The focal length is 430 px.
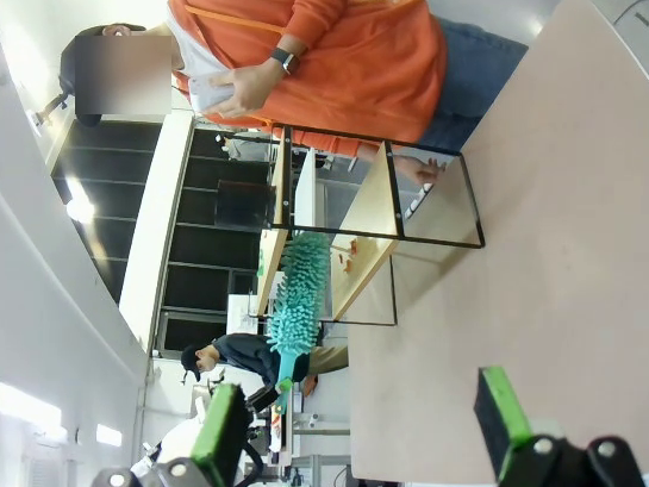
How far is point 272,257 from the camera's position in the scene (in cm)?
73.3

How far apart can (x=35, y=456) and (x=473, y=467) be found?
2852mm

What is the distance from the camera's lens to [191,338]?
5533 mm

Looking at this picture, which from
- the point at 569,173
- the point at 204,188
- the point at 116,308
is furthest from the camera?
the point at 204,188

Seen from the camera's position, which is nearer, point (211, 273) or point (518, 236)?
point (518, 236)

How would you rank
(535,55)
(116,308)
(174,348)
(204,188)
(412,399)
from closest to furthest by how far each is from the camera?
(535,55) < (412,399) < (116,308) < (174,348) < (204,188)

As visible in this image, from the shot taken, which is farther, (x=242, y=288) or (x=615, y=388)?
(x=242, y=288)

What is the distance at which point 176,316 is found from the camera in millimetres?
5560

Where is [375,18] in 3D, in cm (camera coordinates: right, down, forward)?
(10.9, -47.1, 80.8)

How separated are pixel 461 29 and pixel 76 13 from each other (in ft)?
16.263

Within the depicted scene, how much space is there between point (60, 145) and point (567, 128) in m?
7.127

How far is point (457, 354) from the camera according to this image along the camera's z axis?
2.377ft

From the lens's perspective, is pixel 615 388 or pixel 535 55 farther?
pixel 535 55

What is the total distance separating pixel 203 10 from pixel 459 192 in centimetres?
65.4

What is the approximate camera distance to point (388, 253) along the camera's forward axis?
701 millimetres

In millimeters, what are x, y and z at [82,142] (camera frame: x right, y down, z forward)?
(-3856, -1663, 5991)

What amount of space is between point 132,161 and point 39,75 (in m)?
2.170

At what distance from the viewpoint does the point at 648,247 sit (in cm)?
35.4

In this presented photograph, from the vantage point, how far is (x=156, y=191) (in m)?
5.900

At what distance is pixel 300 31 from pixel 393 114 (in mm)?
275

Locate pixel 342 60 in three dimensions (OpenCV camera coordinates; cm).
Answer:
(3.9, -38.5, 84.4)

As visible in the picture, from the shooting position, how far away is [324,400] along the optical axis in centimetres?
432.1

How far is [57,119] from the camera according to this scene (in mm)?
5520
